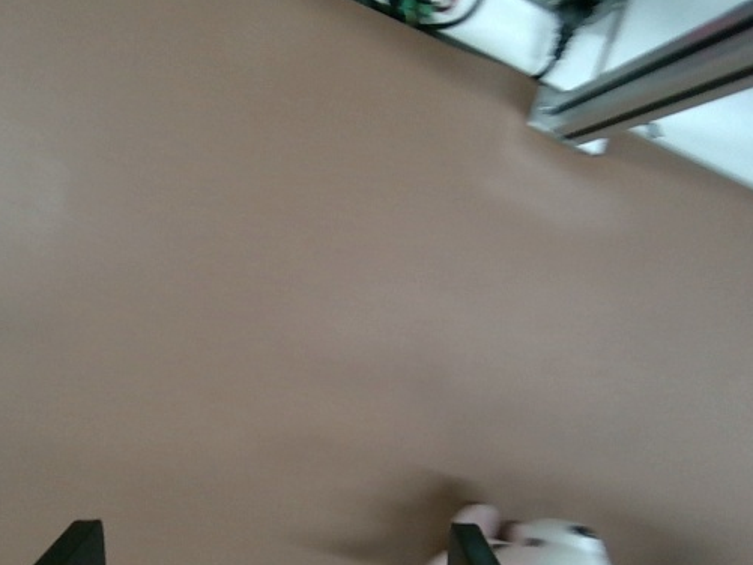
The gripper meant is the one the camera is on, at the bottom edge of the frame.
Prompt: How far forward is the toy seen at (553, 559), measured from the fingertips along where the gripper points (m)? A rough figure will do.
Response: Roughly 0.28 m ahead of the tips.

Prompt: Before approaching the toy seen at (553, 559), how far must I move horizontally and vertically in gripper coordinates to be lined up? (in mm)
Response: Shift 197 mm to the right and 136 mm down.

